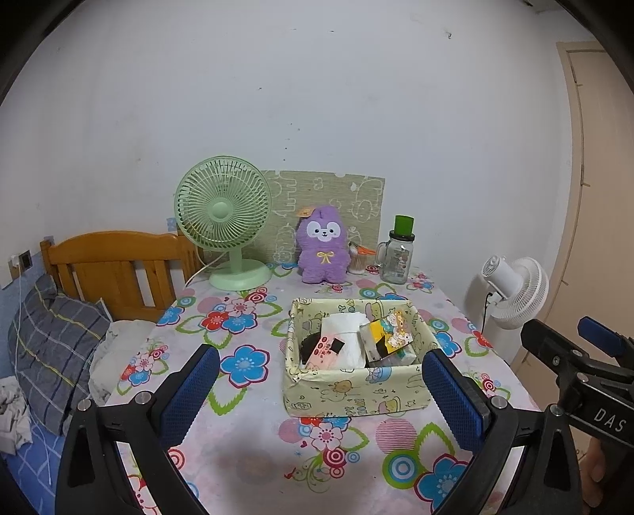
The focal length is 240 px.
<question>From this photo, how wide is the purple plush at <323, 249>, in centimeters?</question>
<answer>About 13.1 cm.</answer>
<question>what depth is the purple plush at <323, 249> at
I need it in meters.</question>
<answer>About 0.630 m.</answer>
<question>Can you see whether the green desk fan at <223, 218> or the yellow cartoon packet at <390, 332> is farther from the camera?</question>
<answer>The green desk fan.</answer>
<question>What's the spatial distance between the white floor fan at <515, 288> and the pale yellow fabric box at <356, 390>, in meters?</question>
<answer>About 0.773 m.</answer>
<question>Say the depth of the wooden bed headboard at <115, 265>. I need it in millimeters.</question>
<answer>About 669 mm.</answer>
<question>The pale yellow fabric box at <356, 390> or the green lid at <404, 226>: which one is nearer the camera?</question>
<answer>The pale yellow fabric box.</answer>
